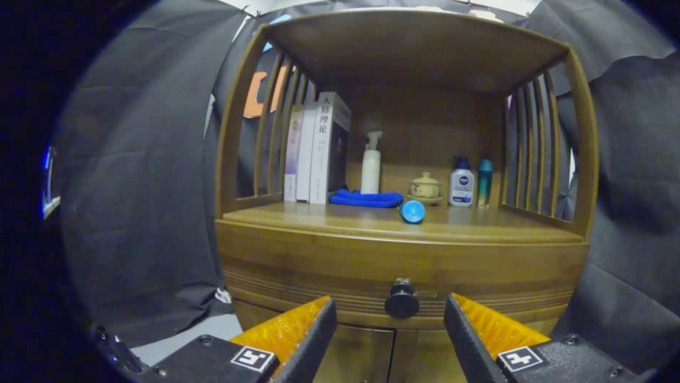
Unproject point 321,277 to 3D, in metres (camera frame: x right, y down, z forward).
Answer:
(-0.027, 0.117, 0.264)

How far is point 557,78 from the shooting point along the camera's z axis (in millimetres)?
513

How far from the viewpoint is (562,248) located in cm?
18.1

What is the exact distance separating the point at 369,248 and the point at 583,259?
30.4 cm

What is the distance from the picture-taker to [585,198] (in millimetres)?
180

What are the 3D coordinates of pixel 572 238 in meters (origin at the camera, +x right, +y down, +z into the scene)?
(0.295, 0.066, 0.182)

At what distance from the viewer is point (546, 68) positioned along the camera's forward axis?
257 mm

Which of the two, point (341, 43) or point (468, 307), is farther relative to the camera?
point (341, 43)

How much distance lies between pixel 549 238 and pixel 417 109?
1.651ft

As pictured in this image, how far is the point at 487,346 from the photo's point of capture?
0.219ft

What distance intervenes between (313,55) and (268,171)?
30.3 cm

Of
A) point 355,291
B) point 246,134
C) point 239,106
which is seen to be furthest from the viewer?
point 246,134

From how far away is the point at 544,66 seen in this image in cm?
25.6

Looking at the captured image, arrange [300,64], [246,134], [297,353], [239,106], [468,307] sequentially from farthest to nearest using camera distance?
[246,134] → [300,64] → [239,106] → [468,307] → [297,353]

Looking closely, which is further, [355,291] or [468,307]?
[355,291]

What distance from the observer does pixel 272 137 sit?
484 mm

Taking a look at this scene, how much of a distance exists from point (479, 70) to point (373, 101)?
0.304m

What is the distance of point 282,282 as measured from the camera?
11.00 inches

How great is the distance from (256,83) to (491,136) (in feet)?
3.127

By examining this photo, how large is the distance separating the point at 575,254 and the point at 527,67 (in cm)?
42.2

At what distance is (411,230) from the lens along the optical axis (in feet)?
0.846

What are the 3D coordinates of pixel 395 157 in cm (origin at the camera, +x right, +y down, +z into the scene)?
(14.2, -10.4, 59.8)

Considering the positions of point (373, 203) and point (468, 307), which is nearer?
point (468, 307)
